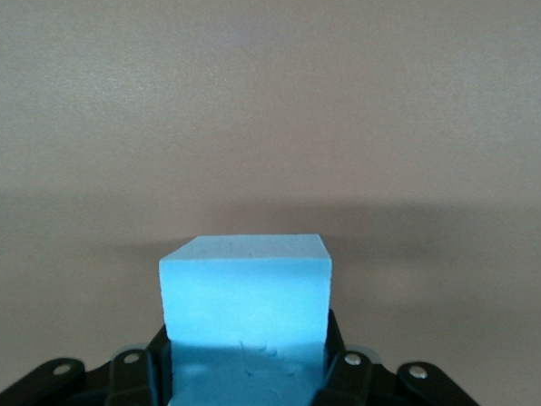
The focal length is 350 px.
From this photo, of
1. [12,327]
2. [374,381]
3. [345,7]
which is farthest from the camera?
[12,327]

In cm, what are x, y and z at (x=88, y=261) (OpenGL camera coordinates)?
(-9.3, -3.0, -18.0)

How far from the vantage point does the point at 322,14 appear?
16.5 centimetres

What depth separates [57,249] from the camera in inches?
7.07

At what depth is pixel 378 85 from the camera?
0.555ft

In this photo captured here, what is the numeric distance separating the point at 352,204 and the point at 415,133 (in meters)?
0.05

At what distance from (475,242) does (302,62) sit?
128 mm

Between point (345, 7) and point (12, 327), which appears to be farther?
point (12, 327)

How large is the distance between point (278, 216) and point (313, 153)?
3.6 centimetres

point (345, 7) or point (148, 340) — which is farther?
point (148, 340)

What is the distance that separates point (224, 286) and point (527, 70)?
17.8 cm

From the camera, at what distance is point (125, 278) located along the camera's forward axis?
18.2 cm

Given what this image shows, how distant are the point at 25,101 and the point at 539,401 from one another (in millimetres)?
313

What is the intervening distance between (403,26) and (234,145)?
10.0 cm

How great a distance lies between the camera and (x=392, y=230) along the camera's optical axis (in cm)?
17.9

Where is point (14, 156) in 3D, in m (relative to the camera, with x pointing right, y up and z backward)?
(-0.125, 0.023, -0.173)

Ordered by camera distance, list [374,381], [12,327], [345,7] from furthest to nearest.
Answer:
[12,327]
[345,7]
[374,381]

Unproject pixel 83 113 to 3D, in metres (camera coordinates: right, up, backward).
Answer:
(-0.090, 0.044, -0.170)

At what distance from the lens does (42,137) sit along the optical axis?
6.77 inches

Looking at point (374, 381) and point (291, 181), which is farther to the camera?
point (291, 181)

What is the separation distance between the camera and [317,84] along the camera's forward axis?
169mm

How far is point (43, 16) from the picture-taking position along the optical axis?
16.4 centimetres

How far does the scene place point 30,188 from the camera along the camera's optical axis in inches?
6.90
